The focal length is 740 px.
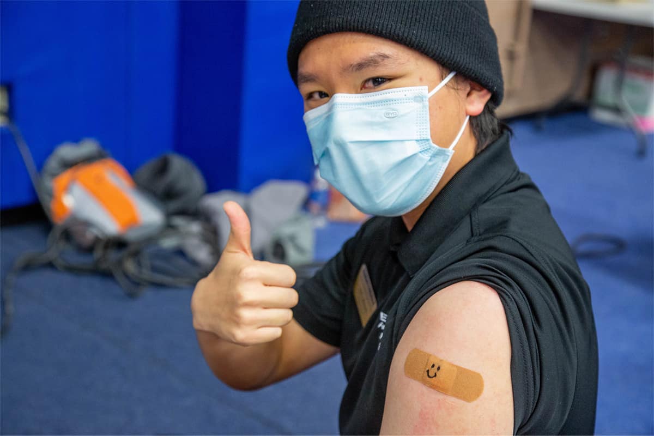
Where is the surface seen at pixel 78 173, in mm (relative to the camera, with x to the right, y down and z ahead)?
(-1035, -187, 3096)

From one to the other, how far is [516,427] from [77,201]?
2.52m

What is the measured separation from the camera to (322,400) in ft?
7.16

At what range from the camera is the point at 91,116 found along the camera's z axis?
325 centimetres

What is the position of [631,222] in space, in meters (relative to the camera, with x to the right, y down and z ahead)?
(1.46, 0.02, 3.56)

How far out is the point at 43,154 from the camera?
10.4ft

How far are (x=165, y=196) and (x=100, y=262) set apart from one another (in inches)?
19.2

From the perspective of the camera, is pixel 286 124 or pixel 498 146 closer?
pixel 498 146

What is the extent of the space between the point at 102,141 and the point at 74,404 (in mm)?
1539

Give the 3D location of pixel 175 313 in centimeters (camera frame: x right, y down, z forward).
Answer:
(-53, 33, 260)

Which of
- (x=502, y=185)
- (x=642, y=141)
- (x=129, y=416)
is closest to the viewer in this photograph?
(x=502, y=185)

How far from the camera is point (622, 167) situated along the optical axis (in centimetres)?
427

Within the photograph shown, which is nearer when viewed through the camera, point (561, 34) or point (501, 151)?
point (501, 151)

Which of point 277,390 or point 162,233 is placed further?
point 162,233

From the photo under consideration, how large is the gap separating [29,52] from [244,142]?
936mm

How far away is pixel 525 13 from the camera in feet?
14.8

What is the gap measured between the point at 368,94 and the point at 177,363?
56.1 inches

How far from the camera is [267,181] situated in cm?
337

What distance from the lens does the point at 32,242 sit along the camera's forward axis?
304 centimetres

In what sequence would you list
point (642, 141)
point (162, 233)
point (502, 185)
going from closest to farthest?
point (502, 185), point (162, 233), point (642, 141)

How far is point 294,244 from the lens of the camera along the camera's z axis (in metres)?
2.97

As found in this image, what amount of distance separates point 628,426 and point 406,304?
142 centimetres

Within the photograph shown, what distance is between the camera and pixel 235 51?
313 cm
